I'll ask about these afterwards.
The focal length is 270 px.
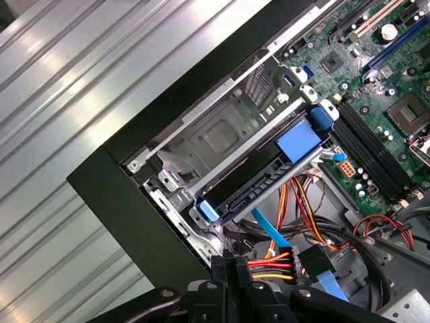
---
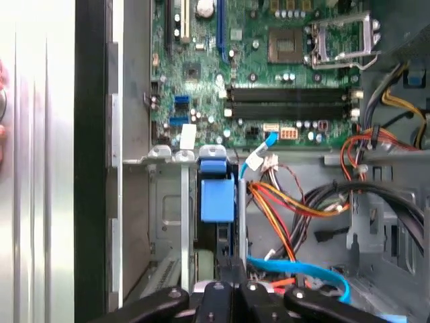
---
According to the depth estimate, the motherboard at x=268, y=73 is 31 cm from the camera.
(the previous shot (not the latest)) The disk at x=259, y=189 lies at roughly 20 cm from the camera.
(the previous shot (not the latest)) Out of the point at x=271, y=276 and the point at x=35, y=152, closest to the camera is the point at x=271, y=276.
